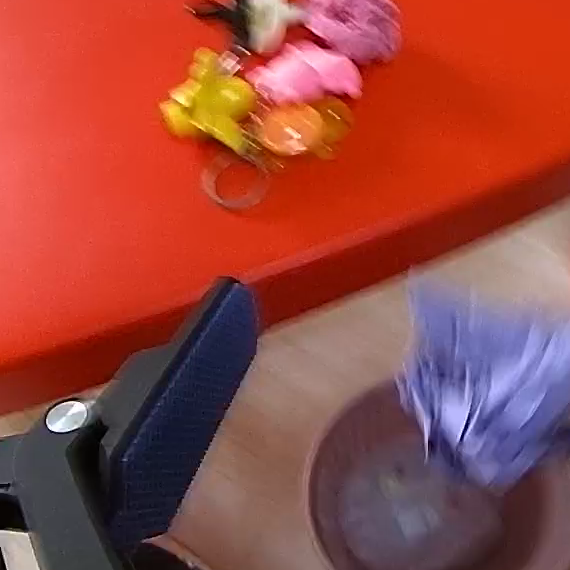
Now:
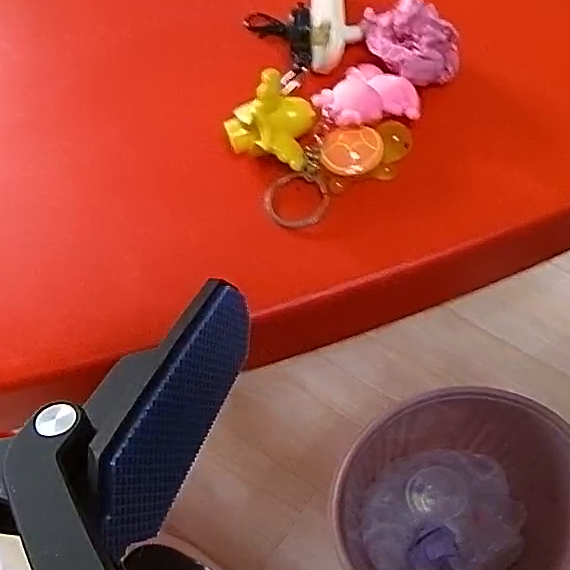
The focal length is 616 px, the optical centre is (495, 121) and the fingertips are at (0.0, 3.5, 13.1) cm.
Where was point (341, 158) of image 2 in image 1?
[281, 138]
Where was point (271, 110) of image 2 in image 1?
[211, 92]
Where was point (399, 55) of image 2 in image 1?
[340, 34]
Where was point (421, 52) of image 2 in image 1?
[361, 30]
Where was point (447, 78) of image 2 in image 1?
[389, 55]
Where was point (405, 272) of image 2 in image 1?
[348, 249]
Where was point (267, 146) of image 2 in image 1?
[206, 128]
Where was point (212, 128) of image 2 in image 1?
[156, 113]
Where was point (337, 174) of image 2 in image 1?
[277, 154]
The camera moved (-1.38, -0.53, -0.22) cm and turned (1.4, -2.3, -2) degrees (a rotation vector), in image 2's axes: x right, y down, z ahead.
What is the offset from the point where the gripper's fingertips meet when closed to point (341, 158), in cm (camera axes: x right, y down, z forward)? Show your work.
Match in image 1: (281, 138)
Lens distortion: too large to triangulate
Depth: about 23.1 cm
Right of the camera = (x - centre x) * depth / focal length = (341 - 495) * 23.1 / 616 = -5.8 cm
Down from the camera = (y - centre y) * depth / focal length = (158 - 121) * 23.1 / 616 = 1.4 cm
Offset = (right, down, depth) - fingertips = (-5.8, 1.4, 23.1) - (0.0, 3.5, 13.1) = (-5.8, -2.1, 10.0) cm
Between the fingers? no
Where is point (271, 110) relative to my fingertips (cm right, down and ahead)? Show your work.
Match in image 1: (211, 92)
Lens distortion: too large to triangulate
Depth: about 22.6 cm
Right of the camera: about -8.6 cm
Down from the camera: about -0.4 cm
Offset = (right, down, depth) - fingertips = (-8.6, -0.4, 22.6) - (0.0, 3.5, 13.1) = (-8.6, -3.9, 9.5) cm
Between the fingers? no
